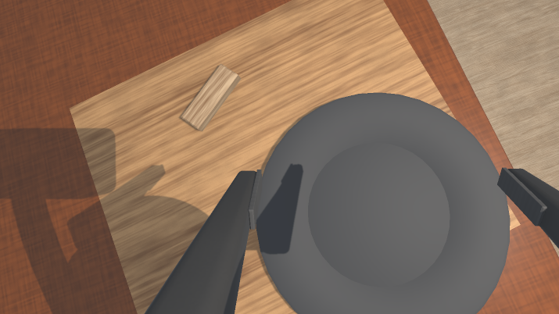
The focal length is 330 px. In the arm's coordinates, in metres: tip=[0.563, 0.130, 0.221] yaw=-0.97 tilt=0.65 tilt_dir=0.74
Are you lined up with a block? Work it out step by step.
Block: at (211, 98)
Where the gripper would land if it went straight down: (350, 188)
Offset right in the image ≈ -0.163 m
Offset up in the image ≈ 0.108 m
Image right, in the arm's axes = (cos(yaw), sin(yaw)) = (cos(-0.97), sin(-0.97)) = (0.565, -0.825)
Image up, in the arm's axes = (-sin(yaw), cos(yaw)) = (0.825, 0.565)
Move = offset right · image right + offset up · image up = -0.163 · (0.565, -0.825) + 0.108 · (0.825, 0.565) = (-0.003, 0.195) m
Goal = tip + move = (0.563, 0.130) + (-0.003, 0.195) = (0.560, 0.325) m
Length of the move = √((-0.003)² + 0.195²) = 0.195 m
Lined up (within 0.02 m)? 0.195 ≥ 0.02, so no
